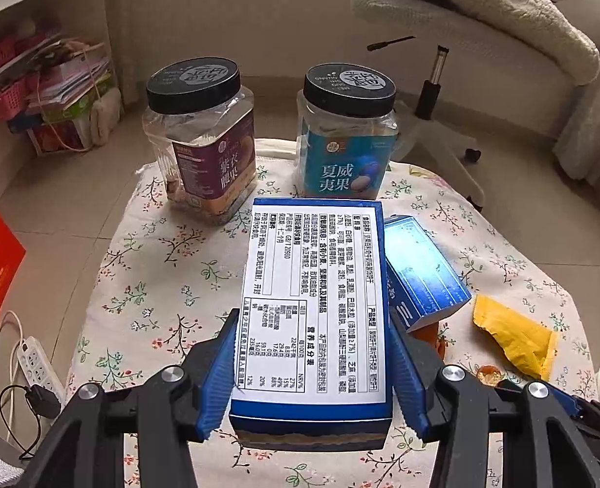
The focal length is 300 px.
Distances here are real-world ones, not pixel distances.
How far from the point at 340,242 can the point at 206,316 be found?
199mm

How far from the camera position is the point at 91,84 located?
736mm

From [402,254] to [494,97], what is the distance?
1.241 metres

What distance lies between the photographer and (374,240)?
118 mm

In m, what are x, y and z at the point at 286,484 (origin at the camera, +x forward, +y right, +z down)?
(0.182, -0.013, 0.190)

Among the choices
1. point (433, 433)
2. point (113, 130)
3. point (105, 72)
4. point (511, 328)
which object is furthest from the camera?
point (113, 130)

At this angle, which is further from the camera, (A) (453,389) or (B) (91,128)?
(B) (91,128)

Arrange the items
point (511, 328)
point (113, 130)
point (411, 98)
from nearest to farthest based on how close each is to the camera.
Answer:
point (511, 328)
point (113, 130)
point (411, 98)

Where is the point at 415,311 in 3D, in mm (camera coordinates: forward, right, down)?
(238, 97, 58)

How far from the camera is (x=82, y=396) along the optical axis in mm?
61

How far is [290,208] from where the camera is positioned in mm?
127

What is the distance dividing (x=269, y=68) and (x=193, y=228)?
944mm

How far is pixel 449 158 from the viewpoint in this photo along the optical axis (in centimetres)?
74.5

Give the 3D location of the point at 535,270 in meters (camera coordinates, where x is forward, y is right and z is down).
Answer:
(0.363, 0.366, 0.042)

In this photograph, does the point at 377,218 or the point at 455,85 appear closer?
the point at 377,218

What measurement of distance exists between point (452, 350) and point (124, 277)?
0.354 meters

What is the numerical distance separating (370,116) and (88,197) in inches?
33.44

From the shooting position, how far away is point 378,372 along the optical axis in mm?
94

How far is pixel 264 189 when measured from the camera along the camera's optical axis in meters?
0.378

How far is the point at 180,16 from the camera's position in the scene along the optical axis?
0.805 metres

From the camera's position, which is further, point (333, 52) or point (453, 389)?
point (333, 52)

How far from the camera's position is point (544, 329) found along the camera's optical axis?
0.859 ft

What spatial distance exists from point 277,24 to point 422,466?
120.5cm
